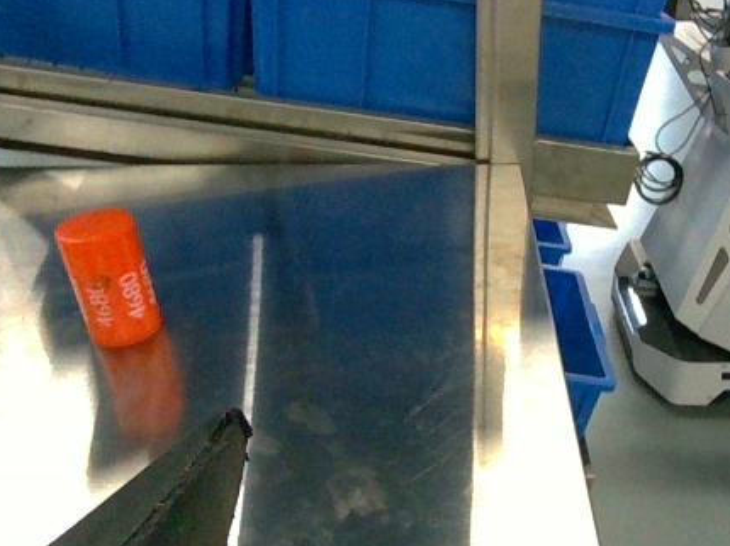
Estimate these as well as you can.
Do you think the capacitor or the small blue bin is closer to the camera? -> the capacitor
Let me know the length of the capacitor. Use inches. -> 3.7 in
